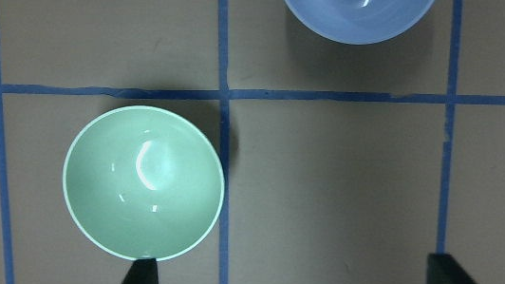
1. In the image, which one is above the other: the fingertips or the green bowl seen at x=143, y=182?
the green bowl seen at x=143, y=182
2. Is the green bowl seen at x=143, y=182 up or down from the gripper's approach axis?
down
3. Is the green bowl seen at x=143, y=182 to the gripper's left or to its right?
left
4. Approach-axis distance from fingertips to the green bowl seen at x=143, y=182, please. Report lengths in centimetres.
31.0 centimeters
